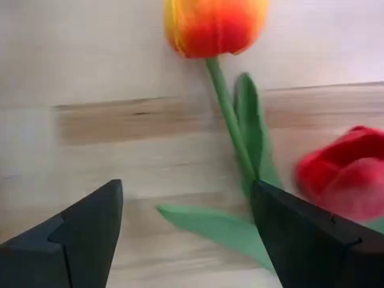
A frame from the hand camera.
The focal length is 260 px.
Pointing the fingers straight at the red tulip at <358, 173> calls for a shift of 52 millimeters right and 19 millimeters up.
